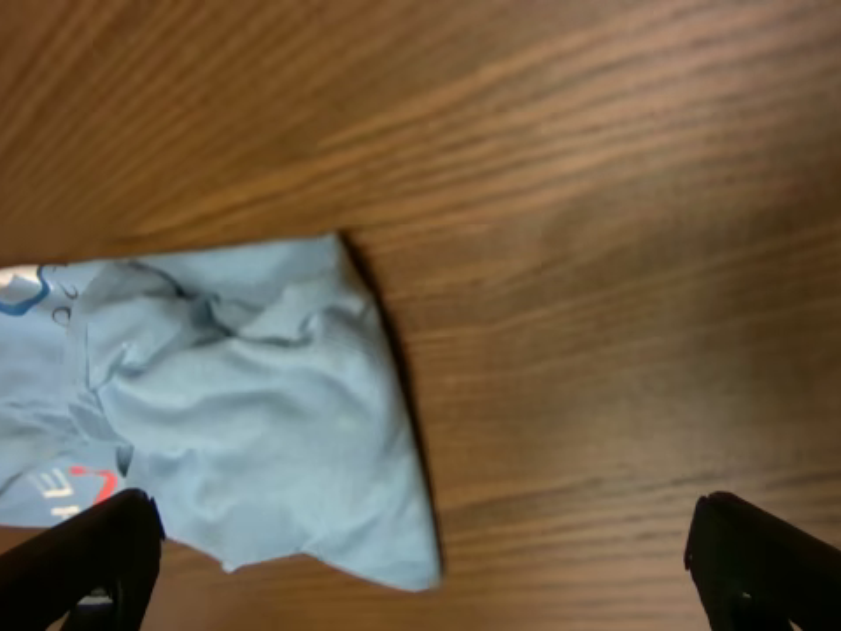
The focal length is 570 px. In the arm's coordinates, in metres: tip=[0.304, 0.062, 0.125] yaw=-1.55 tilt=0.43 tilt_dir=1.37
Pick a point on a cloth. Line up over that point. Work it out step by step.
Cloth: at (177, 375)
Going straight down, the gripper lands at: (575, 298)
Gap right in the image ≈ -0.175 m
Gap up in the image ≈ -0.053 m
Image right, in the arm's axes = (cos(yaw), sin(yaw)) = (cos(-1.55), sin(-1.55)) = (0.021, -1.000)
Image up, in the arm's axes = (-sin(yaw), cos(yaw)) = (1.000, 0.021)
Move = gap right × image right + gap up × image up = -0.175 × (0.021, -1.000) + (-0.053) × (1.000, 0.021) = (-0.057, 0.174) m
New position = tip + move = (0.304, 0.062) + (-0.057, 0.174) = (0.247, 0.236) m
Length of the move = √((-0.057)² + 0.174²) = 0.183 m
Lined up before the move (within 0.02 m)? 0.183 ≥ 0.02, so no
